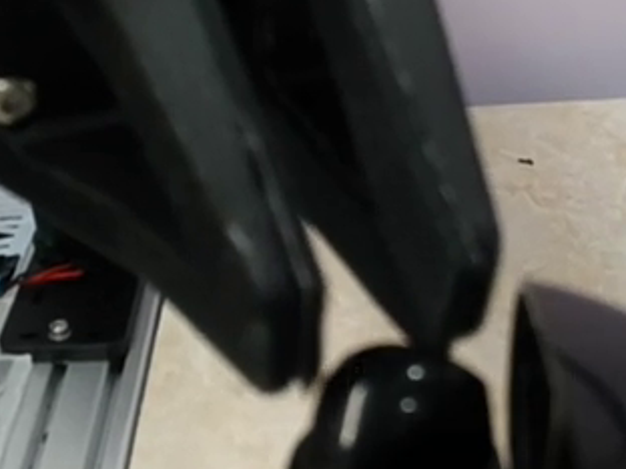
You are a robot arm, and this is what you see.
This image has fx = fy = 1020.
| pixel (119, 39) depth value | 3.6 inches |
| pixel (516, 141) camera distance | 27.3 inches |
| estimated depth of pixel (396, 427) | 3.4 inches |
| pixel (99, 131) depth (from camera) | 5.4 inches |
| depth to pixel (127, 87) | 3.7 inches |
